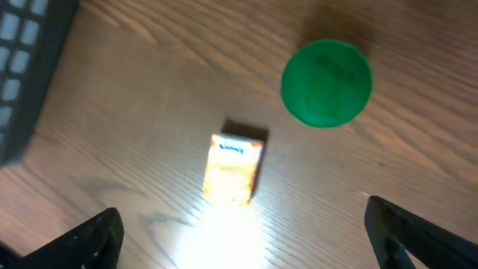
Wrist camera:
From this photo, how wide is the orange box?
The width of the orange box is 5.3 cm.
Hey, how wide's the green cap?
The real width of the green cap is roughly 6.3 cm.
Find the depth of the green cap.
The green cap has a depth from the camera of 17.6 cm.
